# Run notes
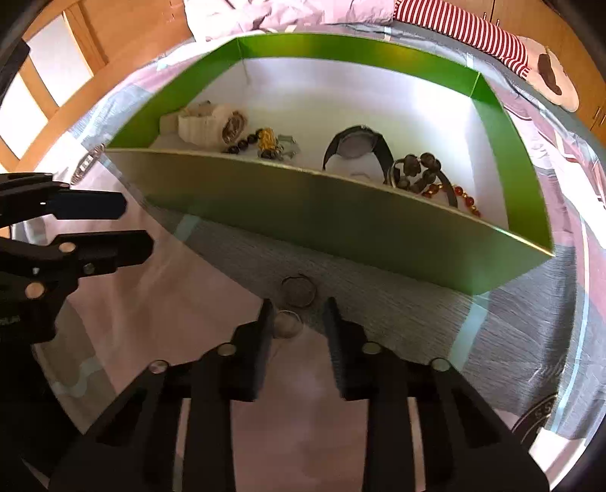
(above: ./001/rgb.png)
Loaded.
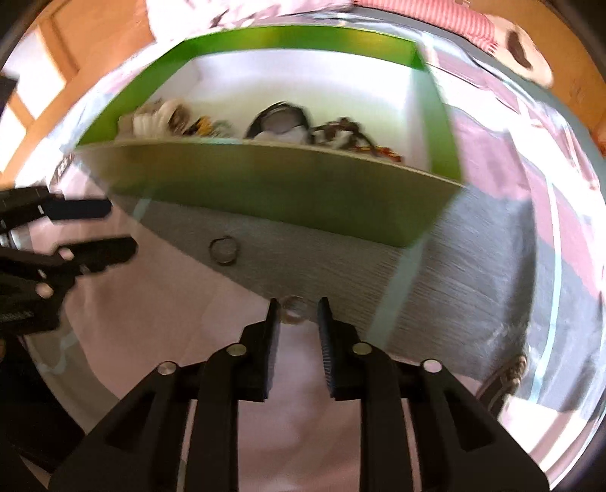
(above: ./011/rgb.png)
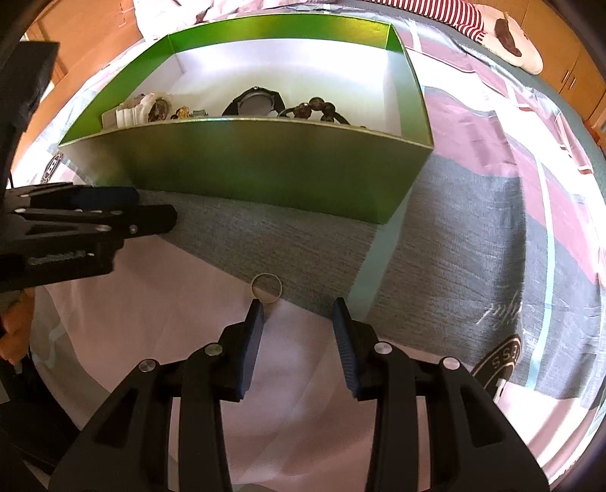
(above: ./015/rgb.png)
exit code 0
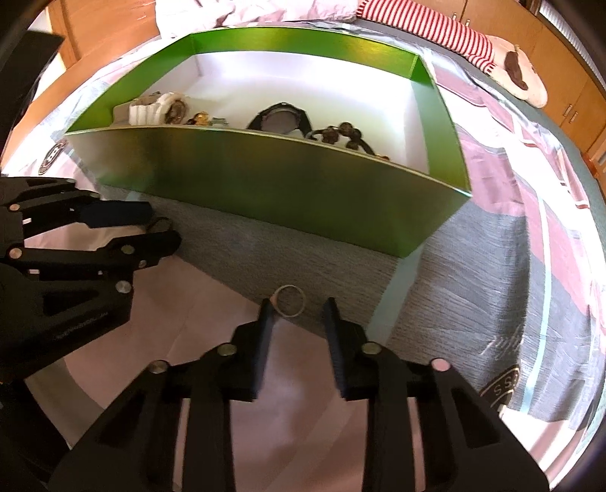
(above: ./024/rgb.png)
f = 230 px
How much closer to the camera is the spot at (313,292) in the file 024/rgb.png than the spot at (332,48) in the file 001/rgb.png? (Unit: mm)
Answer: 43
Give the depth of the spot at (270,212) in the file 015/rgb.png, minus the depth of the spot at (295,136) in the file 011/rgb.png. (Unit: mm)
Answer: -35
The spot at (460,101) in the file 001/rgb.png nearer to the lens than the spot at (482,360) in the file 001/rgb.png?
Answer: No.
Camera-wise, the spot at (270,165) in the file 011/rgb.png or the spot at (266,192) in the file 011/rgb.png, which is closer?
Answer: spot at (270,165) in the file 011/rgb.png
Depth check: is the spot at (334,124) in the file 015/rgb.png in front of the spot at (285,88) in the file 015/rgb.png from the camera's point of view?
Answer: Yes.
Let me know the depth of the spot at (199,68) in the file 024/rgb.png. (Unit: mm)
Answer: 227
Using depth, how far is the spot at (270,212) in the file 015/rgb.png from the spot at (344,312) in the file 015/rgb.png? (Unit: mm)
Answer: 80
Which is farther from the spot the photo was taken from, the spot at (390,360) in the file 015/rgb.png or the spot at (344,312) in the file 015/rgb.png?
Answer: spot at (344,312) in the file 015/rgb.png
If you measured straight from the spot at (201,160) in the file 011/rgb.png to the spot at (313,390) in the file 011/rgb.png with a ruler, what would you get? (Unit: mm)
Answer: 140
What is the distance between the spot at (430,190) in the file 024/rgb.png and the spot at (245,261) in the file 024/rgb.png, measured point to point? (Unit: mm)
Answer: 107
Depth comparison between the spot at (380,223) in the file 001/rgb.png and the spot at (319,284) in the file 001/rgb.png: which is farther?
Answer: spot at (319,284) in the file 001/rgb.png
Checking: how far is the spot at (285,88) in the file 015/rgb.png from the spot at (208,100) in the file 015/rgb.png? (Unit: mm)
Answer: 82
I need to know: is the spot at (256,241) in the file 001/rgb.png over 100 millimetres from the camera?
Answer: Yes.
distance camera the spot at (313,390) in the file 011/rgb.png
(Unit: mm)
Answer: 117
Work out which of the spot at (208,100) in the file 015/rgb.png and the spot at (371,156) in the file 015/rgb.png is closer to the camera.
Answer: spot at (371,156) in the file 015/rgb.png
